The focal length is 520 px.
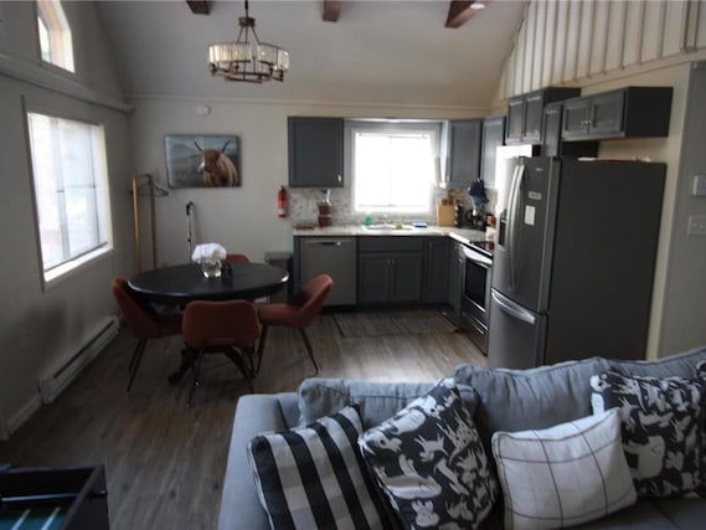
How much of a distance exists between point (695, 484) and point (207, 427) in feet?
8.48

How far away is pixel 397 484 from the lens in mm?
1555

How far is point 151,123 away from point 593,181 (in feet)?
14.9

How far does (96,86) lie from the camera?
15.4 ft

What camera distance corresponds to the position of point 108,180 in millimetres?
4999

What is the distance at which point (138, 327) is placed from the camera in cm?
367

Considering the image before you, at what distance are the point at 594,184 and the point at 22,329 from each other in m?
3.71

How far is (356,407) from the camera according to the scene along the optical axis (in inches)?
70.8

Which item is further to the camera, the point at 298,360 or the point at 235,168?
the point at 235,168

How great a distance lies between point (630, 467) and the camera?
182 centimetres

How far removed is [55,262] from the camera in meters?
4.03

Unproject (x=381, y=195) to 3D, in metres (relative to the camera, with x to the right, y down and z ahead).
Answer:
(0.35, -0.85, 6.44)

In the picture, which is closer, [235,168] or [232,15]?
[232,15]

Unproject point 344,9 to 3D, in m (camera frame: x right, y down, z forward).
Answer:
(-0.08, -2.34, 4.80)

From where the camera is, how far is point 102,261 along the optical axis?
15.8ft

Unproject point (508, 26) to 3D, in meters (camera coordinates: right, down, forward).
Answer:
(1.54, -2.36, 5.17)

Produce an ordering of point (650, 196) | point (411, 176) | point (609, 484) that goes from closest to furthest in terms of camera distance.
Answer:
point (609, 484)
point (650, 196)
point (411, 176)

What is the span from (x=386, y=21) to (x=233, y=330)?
331 cm

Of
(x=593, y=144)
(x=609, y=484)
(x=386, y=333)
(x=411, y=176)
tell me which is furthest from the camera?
(x=411, y=176)

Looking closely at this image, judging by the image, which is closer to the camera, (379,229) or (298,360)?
(298,360)

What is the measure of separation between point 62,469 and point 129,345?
3962 mm

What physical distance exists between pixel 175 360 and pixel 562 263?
3.13 meters

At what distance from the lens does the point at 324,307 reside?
5.88m
